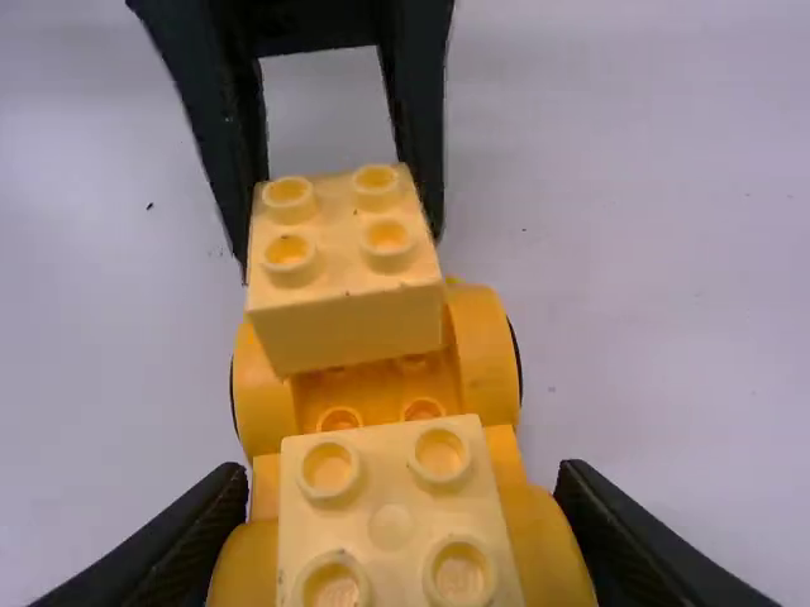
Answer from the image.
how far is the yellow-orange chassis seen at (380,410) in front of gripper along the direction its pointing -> 0.9 centimeters
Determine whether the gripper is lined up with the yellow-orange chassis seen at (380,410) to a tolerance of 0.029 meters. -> yes
